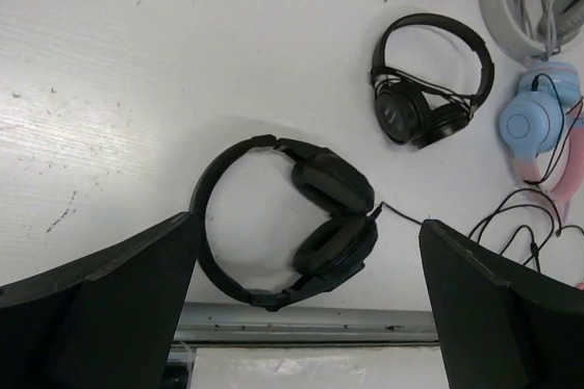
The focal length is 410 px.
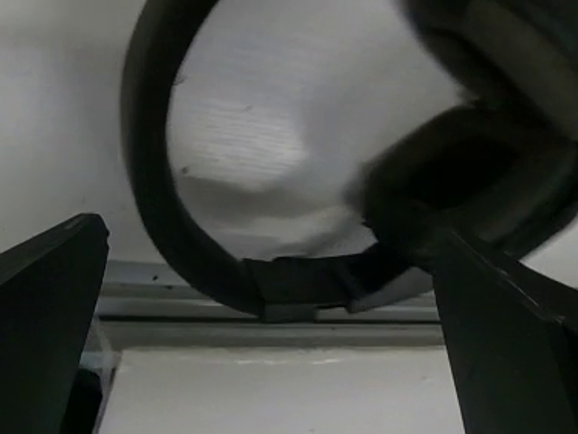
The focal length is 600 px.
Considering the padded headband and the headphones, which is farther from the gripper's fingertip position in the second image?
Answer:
headphones
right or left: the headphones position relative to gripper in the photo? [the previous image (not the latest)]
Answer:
right
